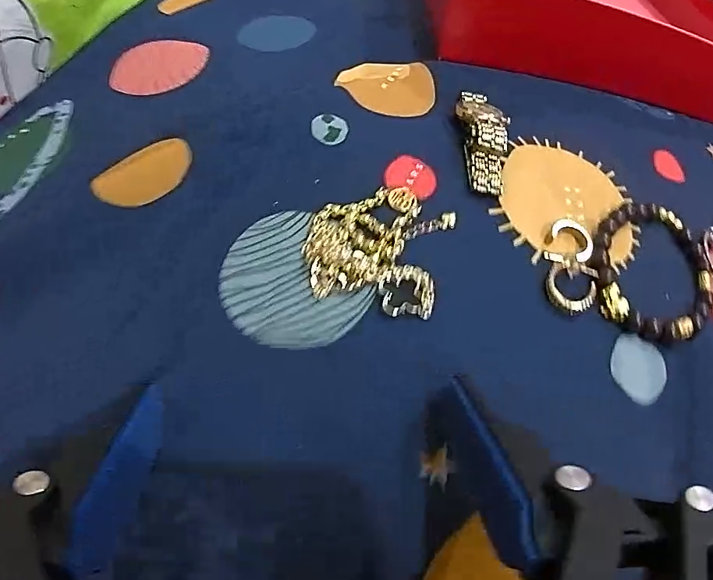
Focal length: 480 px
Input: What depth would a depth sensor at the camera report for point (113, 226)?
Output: The depth is 14.3 cm.
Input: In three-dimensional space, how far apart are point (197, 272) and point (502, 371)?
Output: It comes to 9.5 cm.
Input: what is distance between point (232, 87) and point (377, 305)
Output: 11.8 cm
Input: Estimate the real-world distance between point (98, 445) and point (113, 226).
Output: About 8.8 cm apart.
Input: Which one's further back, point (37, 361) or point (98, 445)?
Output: Probably point (37, 361).
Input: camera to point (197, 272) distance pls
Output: Somewhere near 13.9 cm.
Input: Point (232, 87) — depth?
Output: Roughly 18.8 cm.
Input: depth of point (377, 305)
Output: 14.1 cm or so.
